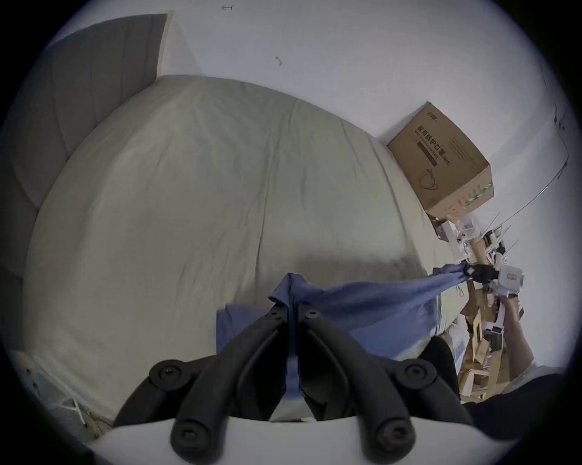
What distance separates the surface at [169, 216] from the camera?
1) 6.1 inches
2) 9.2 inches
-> 2) 9.2 inches
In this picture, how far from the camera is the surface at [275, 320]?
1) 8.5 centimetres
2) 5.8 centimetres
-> 1) 8.5 centimetres
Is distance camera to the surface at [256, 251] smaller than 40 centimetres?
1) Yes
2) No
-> 1) Yes
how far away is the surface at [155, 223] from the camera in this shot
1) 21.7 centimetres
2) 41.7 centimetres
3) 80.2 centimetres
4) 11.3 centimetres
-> 1) 21.7 centimetres
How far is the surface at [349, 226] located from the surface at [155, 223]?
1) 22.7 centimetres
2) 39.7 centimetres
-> 2) 39.7 centimetres
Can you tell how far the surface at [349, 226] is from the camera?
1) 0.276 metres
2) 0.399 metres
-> 2) 0.399 metres
